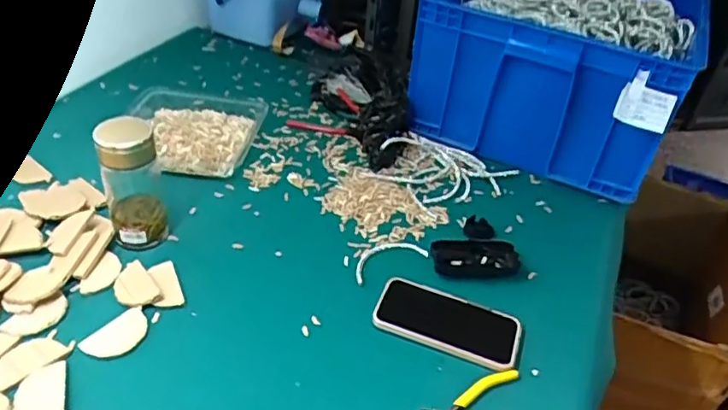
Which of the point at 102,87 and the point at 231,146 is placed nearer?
the point at 231,146

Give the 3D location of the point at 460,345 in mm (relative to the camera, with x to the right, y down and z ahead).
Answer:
(106, 153, 640)

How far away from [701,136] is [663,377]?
151.6 centimetres

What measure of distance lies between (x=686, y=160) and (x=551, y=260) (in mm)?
1738

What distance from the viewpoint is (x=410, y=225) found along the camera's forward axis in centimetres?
81.4

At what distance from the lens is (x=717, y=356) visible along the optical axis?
1040mm

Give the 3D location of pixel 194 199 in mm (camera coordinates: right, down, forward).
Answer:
(-230, -8, 798)

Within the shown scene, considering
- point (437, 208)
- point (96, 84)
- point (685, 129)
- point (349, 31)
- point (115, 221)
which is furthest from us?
point (685, 129)

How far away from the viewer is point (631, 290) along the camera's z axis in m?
1.520

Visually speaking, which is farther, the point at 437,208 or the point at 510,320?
the point at 437,208

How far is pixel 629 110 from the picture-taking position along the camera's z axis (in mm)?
770

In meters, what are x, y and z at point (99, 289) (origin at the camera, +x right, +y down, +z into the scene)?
(-0.303, 0.096, 0.674)

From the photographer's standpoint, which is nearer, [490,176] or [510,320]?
[510,320]

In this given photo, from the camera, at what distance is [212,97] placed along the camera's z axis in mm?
1036

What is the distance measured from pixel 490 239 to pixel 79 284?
0.502m

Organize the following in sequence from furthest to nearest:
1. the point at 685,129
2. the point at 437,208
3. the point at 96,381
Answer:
the point at 685,129, the point at 437,208, the point at 96,381

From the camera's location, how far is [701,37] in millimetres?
795

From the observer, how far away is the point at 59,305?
645 millimetres

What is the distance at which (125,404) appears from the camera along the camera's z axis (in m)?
0.559

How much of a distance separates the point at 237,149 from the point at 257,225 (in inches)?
6.28

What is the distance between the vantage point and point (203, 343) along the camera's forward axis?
2.092 feet

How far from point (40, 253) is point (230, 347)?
0.267 m

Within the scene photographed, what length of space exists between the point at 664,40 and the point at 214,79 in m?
0.754
